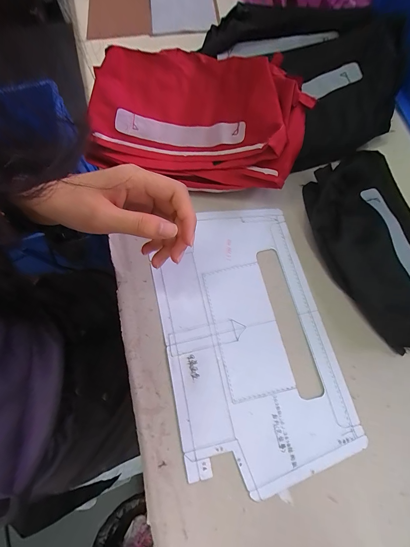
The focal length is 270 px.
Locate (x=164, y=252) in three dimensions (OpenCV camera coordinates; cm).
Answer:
(-3.8, -2.0, 25.3)

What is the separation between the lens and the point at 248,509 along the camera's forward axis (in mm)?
244

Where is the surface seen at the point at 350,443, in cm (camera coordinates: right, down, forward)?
(13.7, 16.0, 25.8)

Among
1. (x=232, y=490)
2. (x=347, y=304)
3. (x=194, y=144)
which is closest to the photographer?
(x=232, y=490)

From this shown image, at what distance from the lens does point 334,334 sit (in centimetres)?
29.3

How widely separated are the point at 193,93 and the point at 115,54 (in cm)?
9.6

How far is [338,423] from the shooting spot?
26.3 centimetres

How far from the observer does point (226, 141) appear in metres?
0.32

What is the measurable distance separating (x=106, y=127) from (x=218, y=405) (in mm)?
345

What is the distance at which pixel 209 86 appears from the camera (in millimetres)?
319

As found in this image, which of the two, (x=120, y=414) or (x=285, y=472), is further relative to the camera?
(x=120, y=414)

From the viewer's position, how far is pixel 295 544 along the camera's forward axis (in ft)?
0.77

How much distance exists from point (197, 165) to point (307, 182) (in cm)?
14.3

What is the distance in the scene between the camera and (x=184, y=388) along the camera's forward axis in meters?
0.28

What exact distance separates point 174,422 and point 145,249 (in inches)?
6.75

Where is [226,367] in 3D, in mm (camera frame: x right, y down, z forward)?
(23, 97, 283)

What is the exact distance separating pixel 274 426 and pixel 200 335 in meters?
0.11

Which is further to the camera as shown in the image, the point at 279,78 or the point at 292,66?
the point at 292,66

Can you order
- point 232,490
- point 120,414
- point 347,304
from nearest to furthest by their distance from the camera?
point 232,490, point 347,304, point 120,414

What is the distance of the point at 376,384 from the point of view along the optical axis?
0.28m

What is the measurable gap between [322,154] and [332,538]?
0.40m

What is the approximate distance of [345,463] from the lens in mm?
254

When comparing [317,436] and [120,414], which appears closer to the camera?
[317,436]
